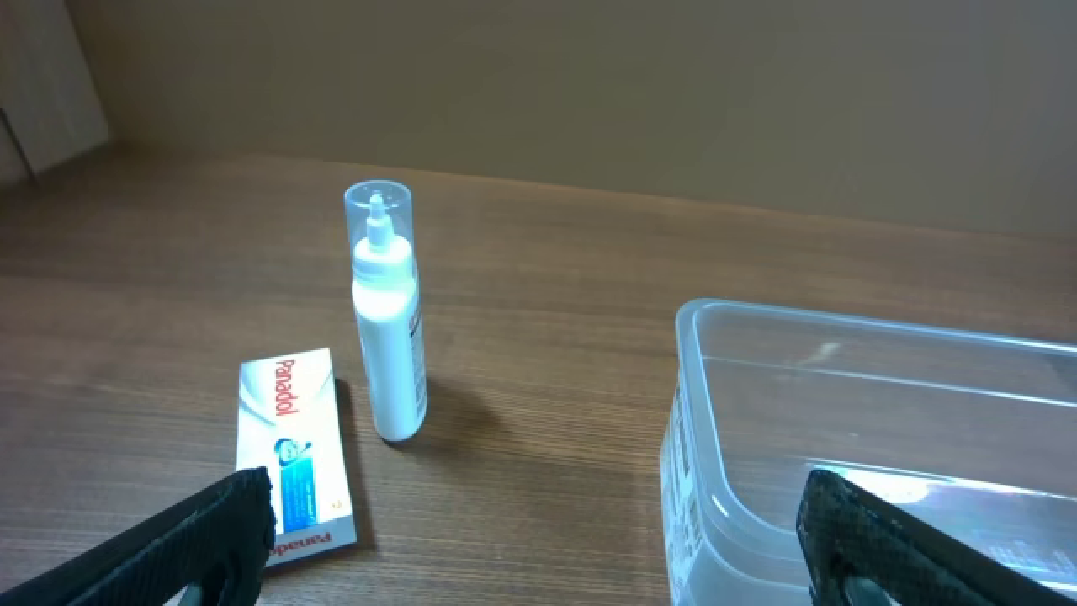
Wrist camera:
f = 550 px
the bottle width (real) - 3.0 cm
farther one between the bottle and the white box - The white box
